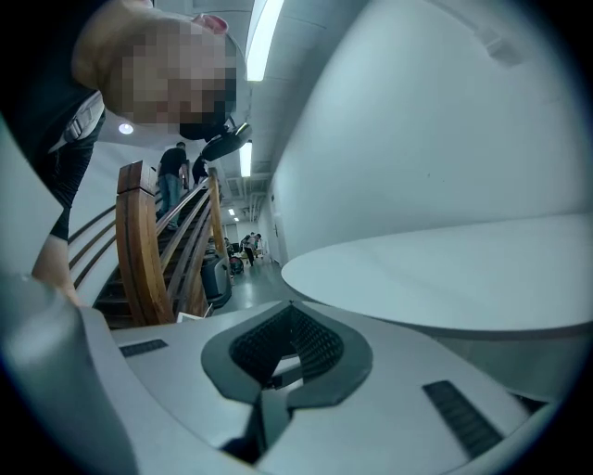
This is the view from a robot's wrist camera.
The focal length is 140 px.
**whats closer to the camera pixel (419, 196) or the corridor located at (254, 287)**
Measured from the camera, the closer of pixel (419, 196) and the corridor located at (254, 287) is pixel (419, 196).

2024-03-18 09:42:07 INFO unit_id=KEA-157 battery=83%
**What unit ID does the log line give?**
The unit ID in the log line is KEA-157.

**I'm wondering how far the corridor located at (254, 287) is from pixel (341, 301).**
The corridor located at (254, 287) lies at a distance from pixel (341, 301) of about 2.54 m.

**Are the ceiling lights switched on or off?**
The ceiling lights are switched on.

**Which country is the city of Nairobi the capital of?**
Nairobi is the capital of Kenya.

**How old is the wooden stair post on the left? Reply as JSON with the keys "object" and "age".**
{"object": "wooden stair post", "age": "can't tell from the photo"}

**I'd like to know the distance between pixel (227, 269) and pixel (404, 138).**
The estimated distance from pixel (404, 138) to pixel (227, 269) is 2.57 m.

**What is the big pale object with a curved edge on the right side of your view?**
It is a white table with a rounded top.

